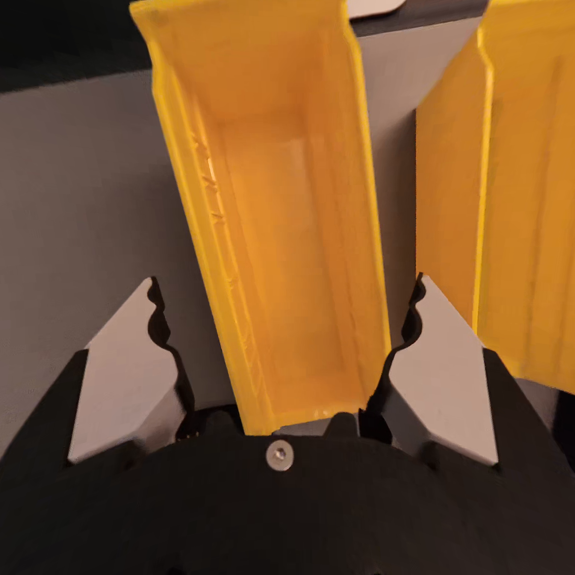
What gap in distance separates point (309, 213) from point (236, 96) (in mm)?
112

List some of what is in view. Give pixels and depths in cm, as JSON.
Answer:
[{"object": "grey table", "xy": [78, 186], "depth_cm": 24.5}, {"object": "long yellow bin", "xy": [280, 217], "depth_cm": 24.6}]

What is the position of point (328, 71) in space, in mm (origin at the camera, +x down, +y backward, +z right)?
(-136, -152, 26)

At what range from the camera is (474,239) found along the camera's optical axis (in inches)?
6.72

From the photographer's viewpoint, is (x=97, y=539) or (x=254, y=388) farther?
(x=254, y=388)

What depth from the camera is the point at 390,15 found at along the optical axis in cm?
22.3

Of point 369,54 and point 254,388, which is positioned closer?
point 254,388

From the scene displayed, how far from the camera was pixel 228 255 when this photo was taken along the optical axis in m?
0.18

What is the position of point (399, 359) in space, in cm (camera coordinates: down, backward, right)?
(2.3, -7.6, 3.5)

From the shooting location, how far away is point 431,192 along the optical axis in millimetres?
223

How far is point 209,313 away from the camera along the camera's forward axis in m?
0.28

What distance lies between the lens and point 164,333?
0.10 meters

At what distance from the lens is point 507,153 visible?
23.4 centimetres

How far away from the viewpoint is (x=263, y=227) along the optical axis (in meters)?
0.24

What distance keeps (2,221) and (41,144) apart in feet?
0.30

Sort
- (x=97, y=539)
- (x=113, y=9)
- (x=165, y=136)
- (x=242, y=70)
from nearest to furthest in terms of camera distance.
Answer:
(x=97, y=539) → (x=165, y=136) → (x=242, y=70) → (x=113, y=9)

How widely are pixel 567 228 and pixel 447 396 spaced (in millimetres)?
241

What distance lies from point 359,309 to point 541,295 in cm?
18.2
